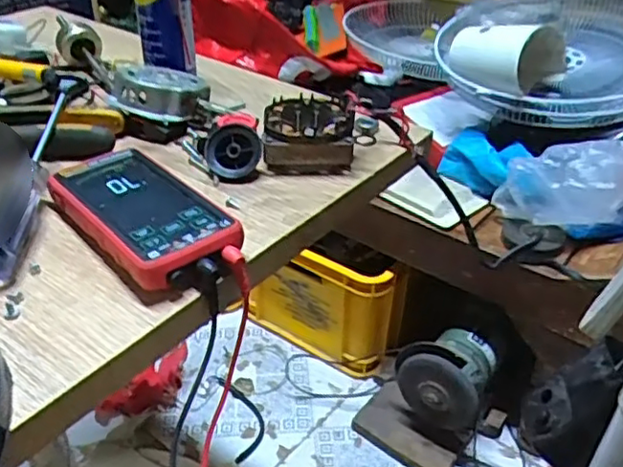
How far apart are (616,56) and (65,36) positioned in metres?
0.94

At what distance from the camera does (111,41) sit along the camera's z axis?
74.4cm

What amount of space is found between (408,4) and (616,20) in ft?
1.84

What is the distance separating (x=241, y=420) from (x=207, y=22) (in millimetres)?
792

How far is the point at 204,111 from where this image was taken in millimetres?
566

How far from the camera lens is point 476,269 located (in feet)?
3.51

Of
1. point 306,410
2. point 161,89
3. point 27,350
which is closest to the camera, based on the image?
point 27,350

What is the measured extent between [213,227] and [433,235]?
0.73m

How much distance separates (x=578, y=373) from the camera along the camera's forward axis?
0.73 metres

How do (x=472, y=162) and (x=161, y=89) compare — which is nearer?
(x=161, y=89)

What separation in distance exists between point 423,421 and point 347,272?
31.2 centimetres

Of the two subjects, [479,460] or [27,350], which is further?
[479,460]

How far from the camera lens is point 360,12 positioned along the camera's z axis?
153.6cm

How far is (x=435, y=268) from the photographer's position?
3.654 feet

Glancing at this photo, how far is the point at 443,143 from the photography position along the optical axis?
1.18 metres

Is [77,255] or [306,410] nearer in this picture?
[77,255]

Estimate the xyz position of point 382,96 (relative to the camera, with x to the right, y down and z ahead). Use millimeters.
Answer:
(150, -290, 1368)

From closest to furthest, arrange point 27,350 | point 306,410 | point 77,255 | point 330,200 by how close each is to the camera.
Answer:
point 27,350
point 77,255
point 330,200
point 306,410

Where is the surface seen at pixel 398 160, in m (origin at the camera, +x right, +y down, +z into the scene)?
(0.074, -0.062, 0.547)

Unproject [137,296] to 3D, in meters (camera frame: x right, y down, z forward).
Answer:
(-0.106, 0.038, 0.394)

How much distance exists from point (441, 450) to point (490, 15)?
2.781 ft

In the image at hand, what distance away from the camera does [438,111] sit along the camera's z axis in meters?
1.30

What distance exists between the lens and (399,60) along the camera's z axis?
4.315ft
